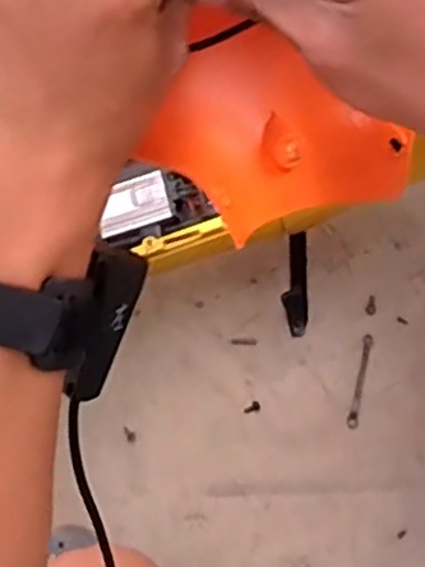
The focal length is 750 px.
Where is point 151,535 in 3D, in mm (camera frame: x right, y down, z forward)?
(-79, 331, 1012)

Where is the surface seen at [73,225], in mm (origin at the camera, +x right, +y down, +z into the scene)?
(-54, -23, 297)

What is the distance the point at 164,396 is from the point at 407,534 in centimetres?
38.1

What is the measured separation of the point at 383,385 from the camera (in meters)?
1.064

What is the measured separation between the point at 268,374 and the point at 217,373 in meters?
0.075

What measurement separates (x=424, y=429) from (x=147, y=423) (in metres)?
0.387

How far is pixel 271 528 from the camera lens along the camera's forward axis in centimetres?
100.3

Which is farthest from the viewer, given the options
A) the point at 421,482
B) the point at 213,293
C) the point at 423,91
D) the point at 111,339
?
the point at 213,293

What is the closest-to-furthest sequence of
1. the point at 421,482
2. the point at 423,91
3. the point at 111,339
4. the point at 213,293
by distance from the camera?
1. the point at 423,91
2. the point at 111,339
3. the point at 421,482
4. the point at 213,293

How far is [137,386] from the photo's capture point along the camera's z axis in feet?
3.587

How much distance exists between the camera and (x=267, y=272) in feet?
3.912

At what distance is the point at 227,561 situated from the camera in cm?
99.0

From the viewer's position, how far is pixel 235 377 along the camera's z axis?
43.43 inches

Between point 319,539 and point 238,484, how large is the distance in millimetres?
132

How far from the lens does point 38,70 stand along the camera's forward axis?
11.20 inches

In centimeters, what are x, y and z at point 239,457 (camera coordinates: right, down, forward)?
(3.8, 24.1, 104.9)

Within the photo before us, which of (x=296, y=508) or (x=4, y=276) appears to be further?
(x=296, y=508)

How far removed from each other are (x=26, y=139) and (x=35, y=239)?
3.9 centimetres

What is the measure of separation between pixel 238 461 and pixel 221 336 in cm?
19.6

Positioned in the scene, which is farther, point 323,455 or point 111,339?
point 323,455

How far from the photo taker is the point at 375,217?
121.5 cm

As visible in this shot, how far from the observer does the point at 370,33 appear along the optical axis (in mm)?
269
